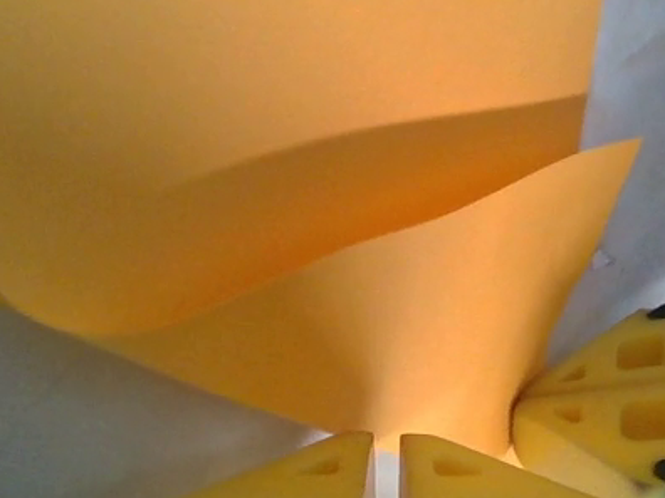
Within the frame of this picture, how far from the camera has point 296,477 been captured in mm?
79

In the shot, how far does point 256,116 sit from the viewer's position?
0.075 meters

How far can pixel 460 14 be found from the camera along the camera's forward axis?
0.299 ft

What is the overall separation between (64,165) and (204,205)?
0.016 m

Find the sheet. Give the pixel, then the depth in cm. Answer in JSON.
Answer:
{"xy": [277, 37], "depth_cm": 7.4}

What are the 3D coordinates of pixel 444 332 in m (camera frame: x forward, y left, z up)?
(0.102, -0.017, -0.013)

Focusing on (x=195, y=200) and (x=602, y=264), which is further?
(x=602, y=264)

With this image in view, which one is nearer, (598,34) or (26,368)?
(26,368)

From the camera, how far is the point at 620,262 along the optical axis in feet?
0.502

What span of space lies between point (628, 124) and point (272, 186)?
0.298 feet

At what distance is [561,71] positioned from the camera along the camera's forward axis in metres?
0.111

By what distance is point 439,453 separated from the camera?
0.274ft

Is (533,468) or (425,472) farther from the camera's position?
(533,468)

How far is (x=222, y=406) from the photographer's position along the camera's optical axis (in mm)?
87

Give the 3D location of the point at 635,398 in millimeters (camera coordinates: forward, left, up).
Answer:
(122, -58, -28)

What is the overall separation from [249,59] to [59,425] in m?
0.044

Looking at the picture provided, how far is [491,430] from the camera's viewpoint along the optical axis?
13.1 centimetres

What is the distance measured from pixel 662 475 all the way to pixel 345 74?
82mm
